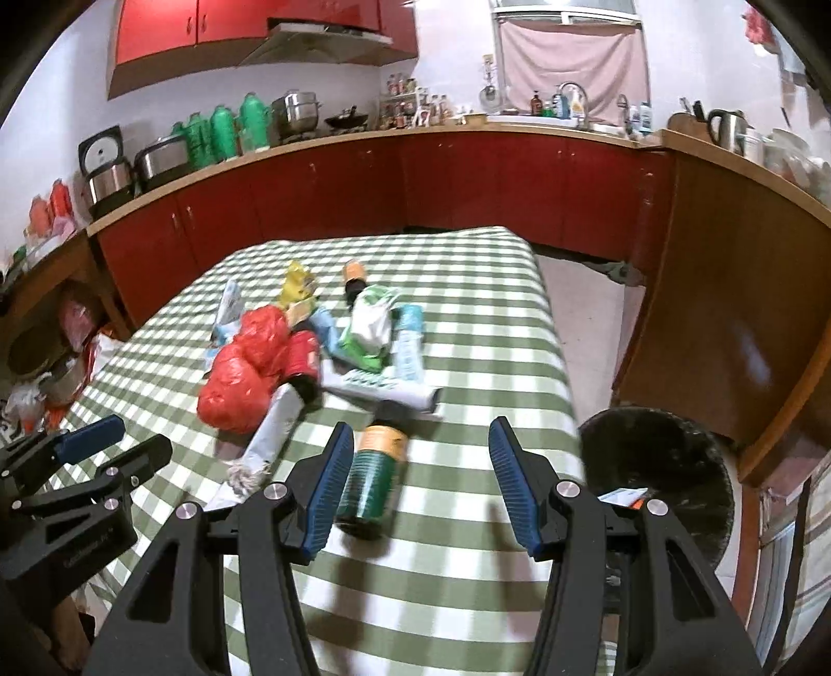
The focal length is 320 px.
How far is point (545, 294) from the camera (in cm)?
30.3
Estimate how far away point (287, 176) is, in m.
1.232
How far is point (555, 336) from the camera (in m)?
0.244
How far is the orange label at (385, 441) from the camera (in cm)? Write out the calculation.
Real size ≈ 2.2 cm
Opposite edges: (362, 436), (406, 447)
Size in pixels = sqrt((406 - 362)^2 + (447 - 436)^2) = 45 px
Distance = focal length * real size / size in pixels = 320 * 2.2 / 45 = 15.6 cm
